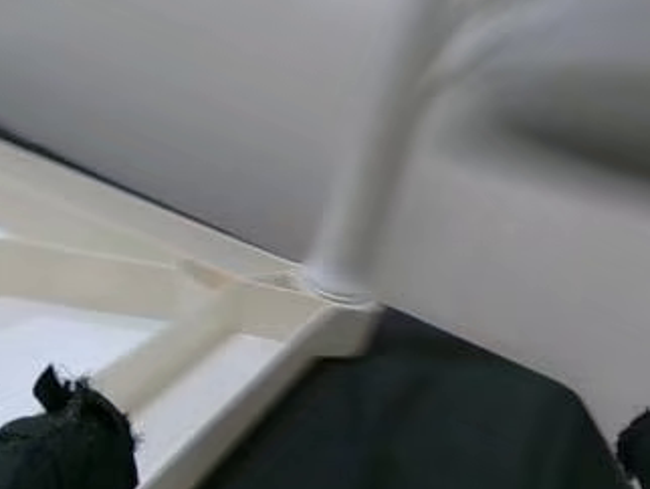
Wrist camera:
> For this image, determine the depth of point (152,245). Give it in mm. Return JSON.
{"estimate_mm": 476}
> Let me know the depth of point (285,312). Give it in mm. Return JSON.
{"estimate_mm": 451}
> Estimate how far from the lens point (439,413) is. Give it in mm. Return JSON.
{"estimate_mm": 436}
